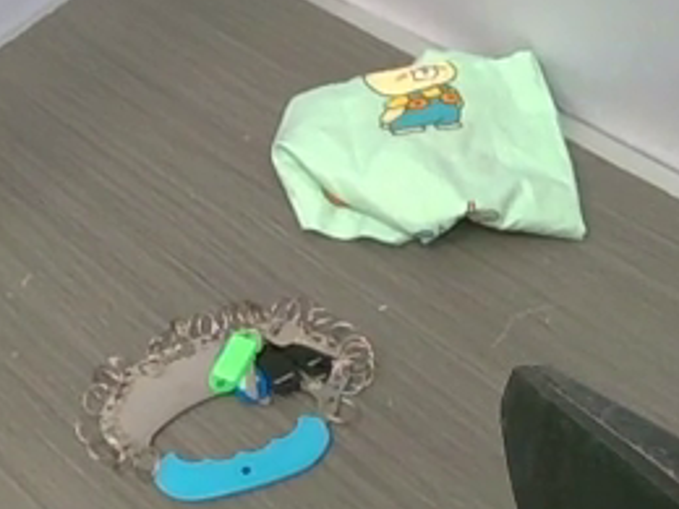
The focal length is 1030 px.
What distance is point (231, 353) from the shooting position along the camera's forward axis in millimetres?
708

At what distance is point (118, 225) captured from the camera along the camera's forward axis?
2.616 ft

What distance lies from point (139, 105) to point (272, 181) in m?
0.153

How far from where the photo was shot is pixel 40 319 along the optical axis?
74.7 cm

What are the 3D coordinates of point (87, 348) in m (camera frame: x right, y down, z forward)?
(-0.183, 0.068, 0.728)

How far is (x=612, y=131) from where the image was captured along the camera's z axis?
32.50 inches

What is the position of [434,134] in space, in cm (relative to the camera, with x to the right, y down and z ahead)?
(7.0, -9.1, 79.0)

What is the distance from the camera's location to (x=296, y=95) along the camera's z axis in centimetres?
87.4

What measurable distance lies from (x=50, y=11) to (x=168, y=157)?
245 mm

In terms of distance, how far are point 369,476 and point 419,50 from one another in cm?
39.8

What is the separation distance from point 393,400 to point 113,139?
341 millimetres

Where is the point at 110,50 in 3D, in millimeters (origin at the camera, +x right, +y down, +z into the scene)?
(-210, -187, 926)

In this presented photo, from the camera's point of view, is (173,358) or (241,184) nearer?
(173,358)

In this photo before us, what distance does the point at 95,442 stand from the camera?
0.682 meters

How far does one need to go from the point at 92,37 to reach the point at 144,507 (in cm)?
47.9

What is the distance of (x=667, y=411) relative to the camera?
0.675 m

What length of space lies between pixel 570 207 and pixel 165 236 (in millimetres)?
301

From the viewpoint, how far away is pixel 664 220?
0.768 m

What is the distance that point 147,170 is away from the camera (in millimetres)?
831
